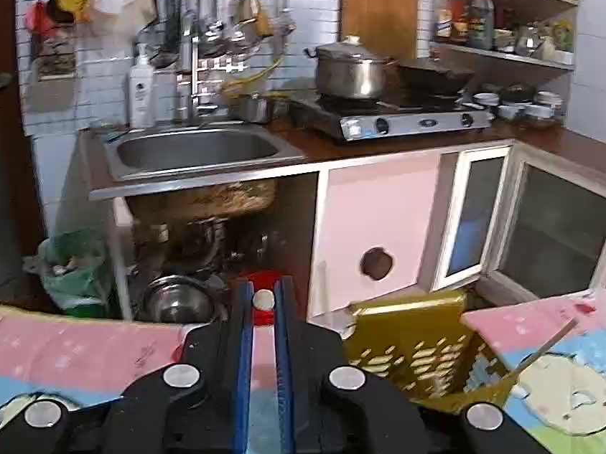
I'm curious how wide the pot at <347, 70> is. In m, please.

Somewhere near 0.250 m.

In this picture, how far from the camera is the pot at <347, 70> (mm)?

1362 mm, roughly.

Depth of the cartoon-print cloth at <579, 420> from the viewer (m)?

That's 0.348 m.

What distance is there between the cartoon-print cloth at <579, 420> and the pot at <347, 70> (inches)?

That's roughly 47.0 in.

